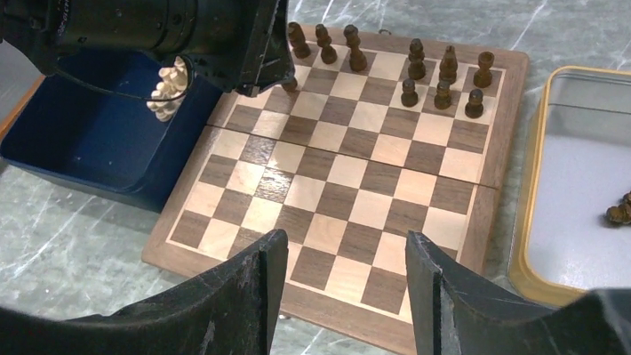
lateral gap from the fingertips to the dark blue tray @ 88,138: left 12.3 inches
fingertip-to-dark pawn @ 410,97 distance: 9.2 inches
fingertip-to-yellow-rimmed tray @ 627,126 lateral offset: right 9.5 inches
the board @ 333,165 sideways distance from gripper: left 0.7 inches
